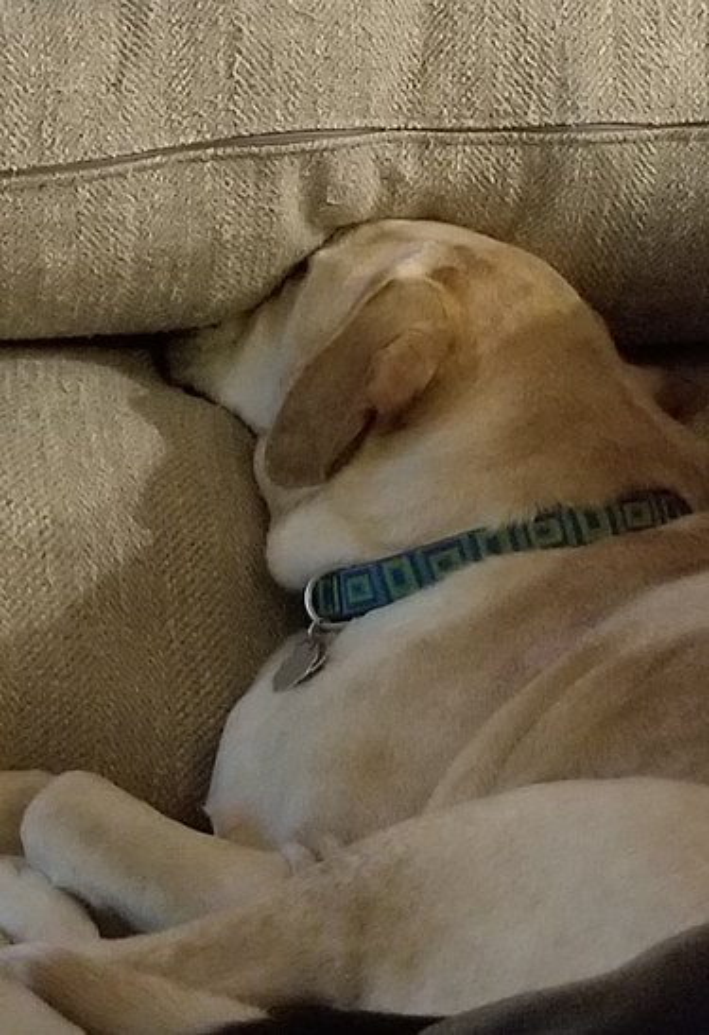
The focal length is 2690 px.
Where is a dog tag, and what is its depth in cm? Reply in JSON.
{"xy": [301, 661], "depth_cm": 135.1}
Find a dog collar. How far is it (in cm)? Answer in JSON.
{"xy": [450, 558], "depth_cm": 134.0}
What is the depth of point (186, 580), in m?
1.366
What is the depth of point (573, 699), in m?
1.239
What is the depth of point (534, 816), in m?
1.130
